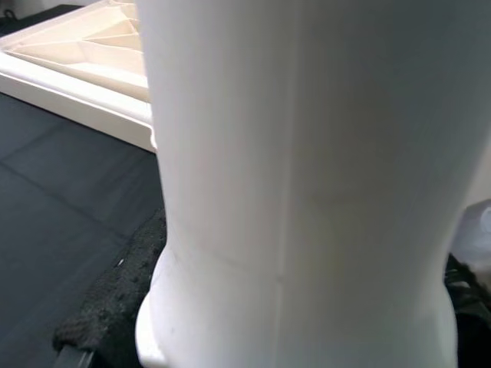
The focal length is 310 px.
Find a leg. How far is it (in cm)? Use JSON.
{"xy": [307, 185], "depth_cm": 4.9}
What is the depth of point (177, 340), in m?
0.060
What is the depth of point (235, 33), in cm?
4.3
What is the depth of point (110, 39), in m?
0.467
